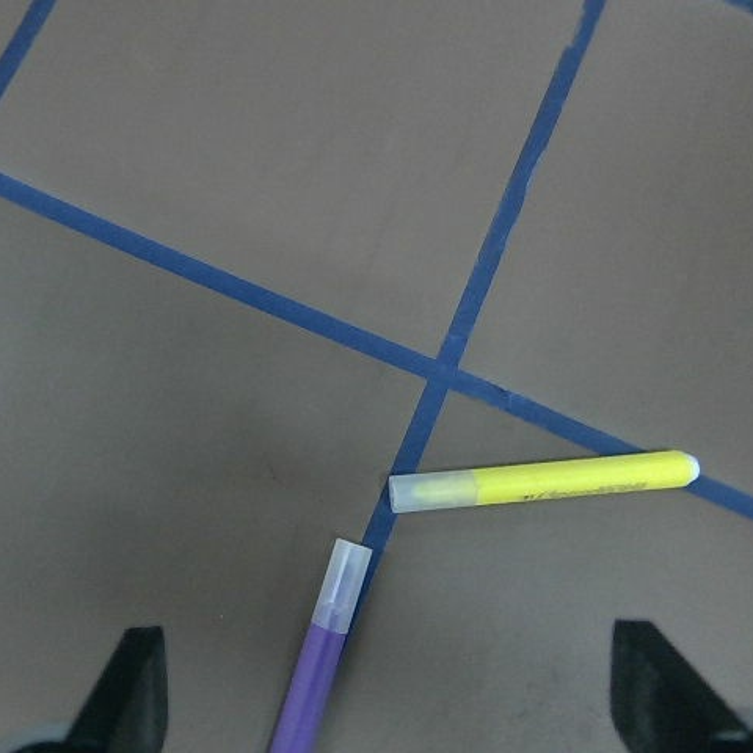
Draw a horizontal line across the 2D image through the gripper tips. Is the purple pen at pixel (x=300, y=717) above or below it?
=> Below.
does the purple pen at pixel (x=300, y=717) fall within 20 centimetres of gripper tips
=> Yes.
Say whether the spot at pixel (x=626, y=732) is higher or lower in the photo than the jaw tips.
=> Lower.
